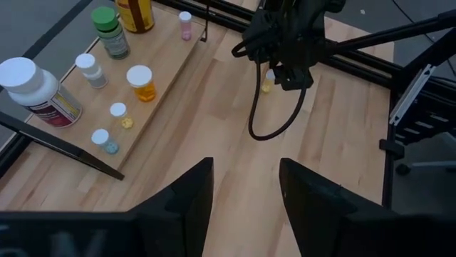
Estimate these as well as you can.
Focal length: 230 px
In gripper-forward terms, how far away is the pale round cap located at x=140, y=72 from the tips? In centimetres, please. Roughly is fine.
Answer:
34 cm
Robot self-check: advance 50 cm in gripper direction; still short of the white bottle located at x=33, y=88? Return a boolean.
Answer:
false
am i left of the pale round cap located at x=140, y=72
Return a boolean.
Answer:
false
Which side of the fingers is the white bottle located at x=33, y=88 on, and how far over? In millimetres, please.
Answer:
298 mm to the left
